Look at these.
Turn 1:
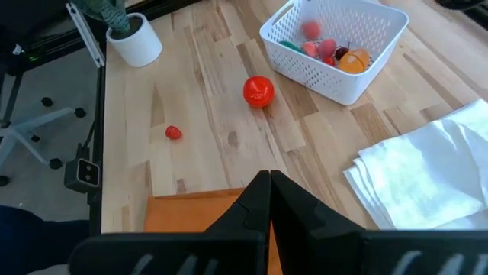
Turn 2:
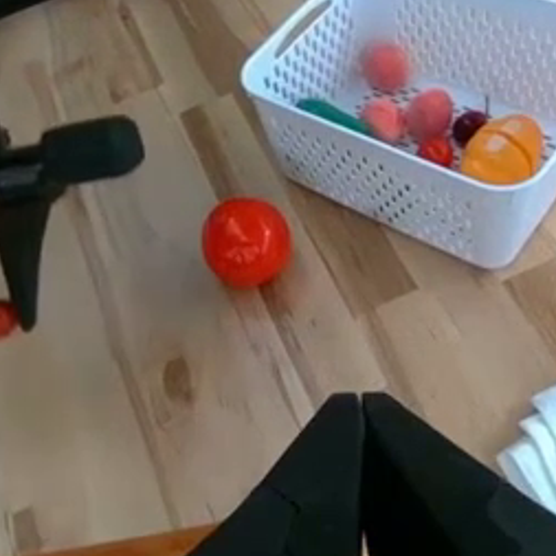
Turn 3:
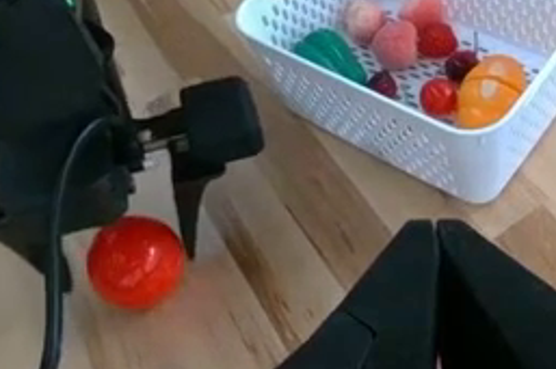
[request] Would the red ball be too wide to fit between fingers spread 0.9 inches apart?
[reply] yes
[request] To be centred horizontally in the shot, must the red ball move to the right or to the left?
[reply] right
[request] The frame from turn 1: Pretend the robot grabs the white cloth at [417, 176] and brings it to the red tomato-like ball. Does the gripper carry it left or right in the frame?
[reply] left
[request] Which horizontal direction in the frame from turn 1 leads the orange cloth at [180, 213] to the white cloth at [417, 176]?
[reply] right
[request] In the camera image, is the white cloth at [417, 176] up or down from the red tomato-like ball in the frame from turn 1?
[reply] down
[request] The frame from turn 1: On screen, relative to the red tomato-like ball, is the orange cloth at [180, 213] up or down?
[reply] down
